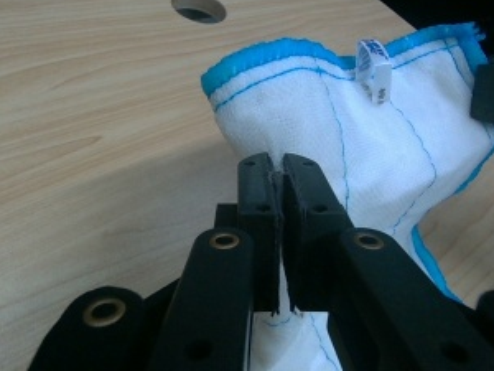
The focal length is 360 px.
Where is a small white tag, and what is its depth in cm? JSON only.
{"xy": [374, 66], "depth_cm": 12.5}
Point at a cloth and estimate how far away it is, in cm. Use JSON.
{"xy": [400, 152], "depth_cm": 13.3}
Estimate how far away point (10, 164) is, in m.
0.18
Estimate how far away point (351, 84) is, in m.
0.13
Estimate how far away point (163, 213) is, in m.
0.19
